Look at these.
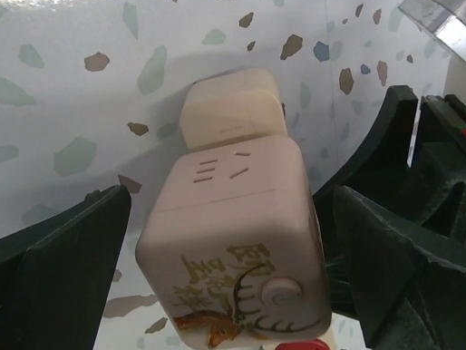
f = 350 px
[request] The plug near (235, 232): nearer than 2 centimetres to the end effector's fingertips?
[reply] no
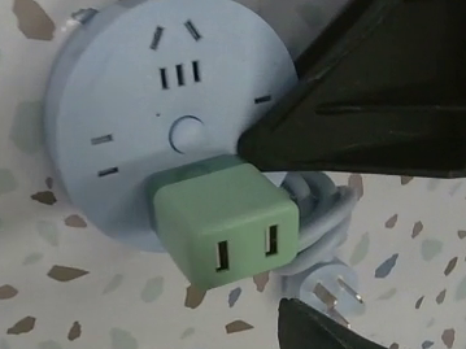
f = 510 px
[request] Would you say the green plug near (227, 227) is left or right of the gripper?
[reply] right
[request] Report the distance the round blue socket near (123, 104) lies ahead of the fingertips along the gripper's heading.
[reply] 7.0 centimetres
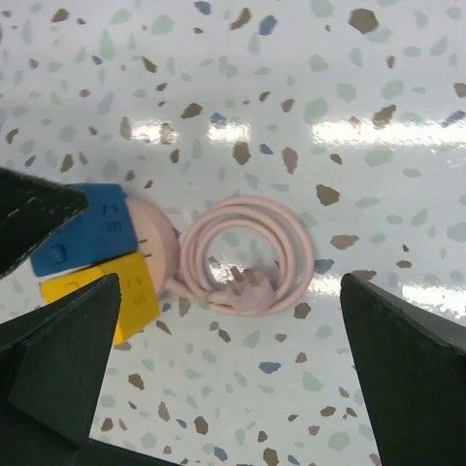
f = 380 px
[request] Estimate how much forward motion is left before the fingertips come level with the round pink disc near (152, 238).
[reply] 12.2 centimetres
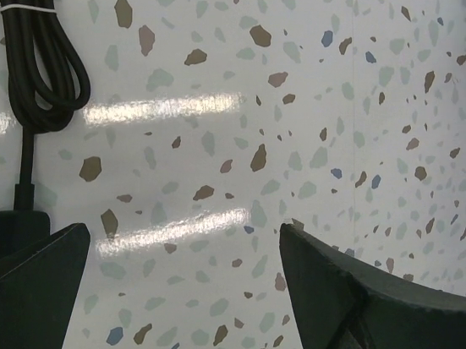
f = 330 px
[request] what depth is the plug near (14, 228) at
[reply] 19.3 centimetres
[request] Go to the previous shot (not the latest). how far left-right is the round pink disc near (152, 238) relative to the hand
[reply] left by 6.5 centimetres
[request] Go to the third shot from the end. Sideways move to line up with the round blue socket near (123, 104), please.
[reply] left by 0.3 centimetres
